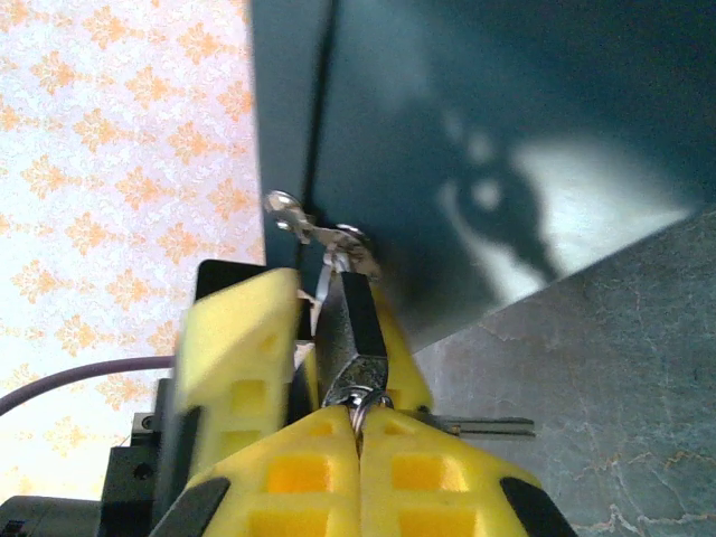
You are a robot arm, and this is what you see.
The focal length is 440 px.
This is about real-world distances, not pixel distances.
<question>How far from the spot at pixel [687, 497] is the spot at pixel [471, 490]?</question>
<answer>10.4 centimeters</answer>
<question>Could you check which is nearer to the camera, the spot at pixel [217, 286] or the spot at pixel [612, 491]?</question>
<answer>the spot at pixel [612, 491]</answer>
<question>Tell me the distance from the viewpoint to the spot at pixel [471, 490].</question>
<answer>6.1 centimeters</answer>
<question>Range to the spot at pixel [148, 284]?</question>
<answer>61.5 centimeters</answer>
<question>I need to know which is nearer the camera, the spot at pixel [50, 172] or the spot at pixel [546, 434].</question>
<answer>the spot at pixel [546, 434]</answer>
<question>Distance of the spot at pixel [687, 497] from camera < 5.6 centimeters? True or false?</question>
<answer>false</answer>
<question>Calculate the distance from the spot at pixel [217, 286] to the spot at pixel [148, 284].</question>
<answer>48.0 centimeters</answer>
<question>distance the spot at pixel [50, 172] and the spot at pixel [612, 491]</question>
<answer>70.6 centimeters</answer>
